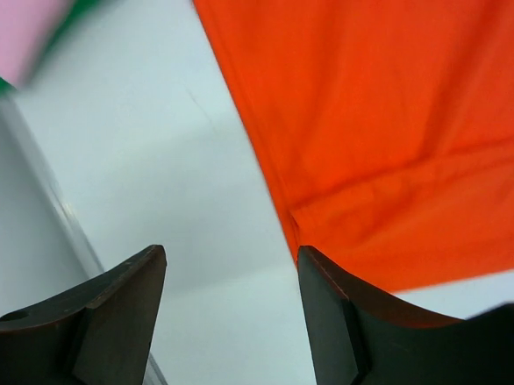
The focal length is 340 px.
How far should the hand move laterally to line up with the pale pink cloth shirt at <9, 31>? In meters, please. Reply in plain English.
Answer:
Should be 0.179 meters left.
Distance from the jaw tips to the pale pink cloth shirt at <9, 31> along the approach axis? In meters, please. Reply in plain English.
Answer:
0.200 meters or so.
